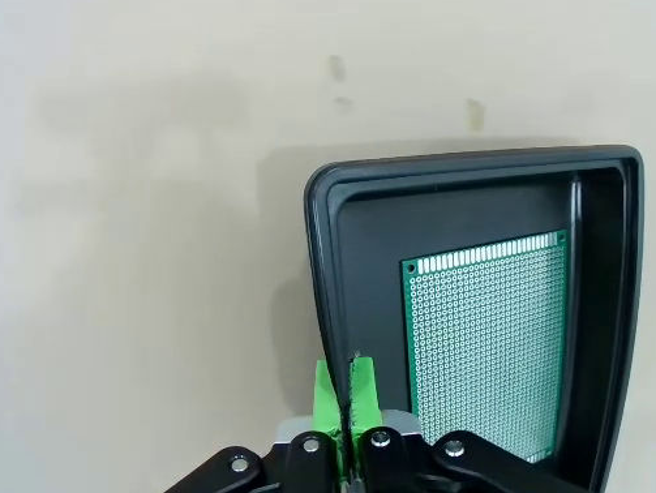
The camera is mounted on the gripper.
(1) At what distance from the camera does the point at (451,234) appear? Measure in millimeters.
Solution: Roughly 163 millimeters.
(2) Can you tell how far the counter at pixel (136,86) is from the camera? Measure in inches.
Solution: 6.1 inches or so.
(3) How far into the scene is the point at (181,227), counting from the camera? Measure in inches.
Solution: Roughly 6.6 inches from the viewpoint.
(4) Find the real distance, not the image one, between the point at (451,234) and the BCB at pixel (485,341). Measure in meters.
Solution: ~0.046 meters
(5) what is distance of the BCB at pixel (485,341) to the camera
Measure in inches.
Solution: It's 6.8 inches away.
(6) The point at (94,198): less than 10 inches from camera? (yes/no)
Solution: yes
